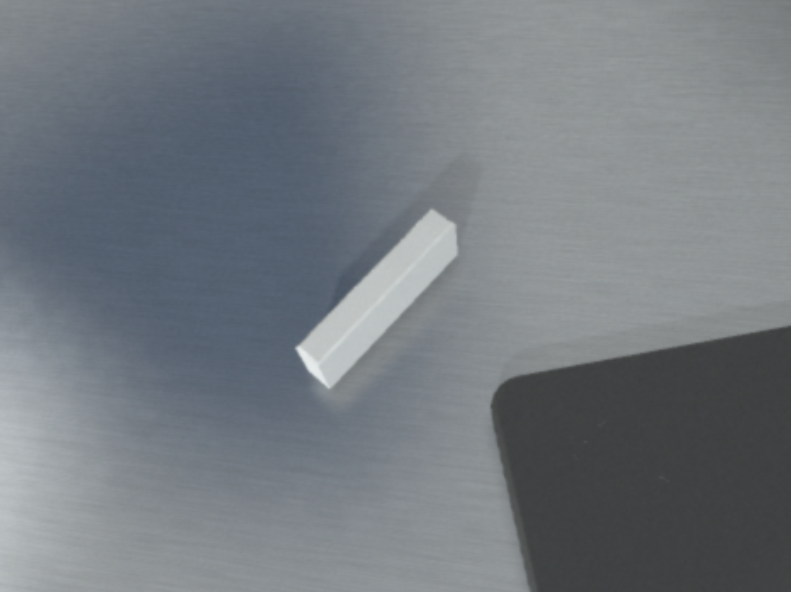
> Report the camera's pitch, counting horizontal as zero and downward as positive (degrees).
Approx. 64 degrees.
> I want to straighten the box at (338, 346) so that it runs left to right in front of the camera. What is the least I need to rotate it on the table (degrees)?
Approx. 48 degrees.
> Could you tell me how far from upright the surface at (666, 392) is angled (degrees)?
Approx. 90 degrees.
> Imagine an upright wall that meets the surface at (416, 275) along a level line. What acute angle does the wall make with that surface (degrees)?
Approx. 1 degree.
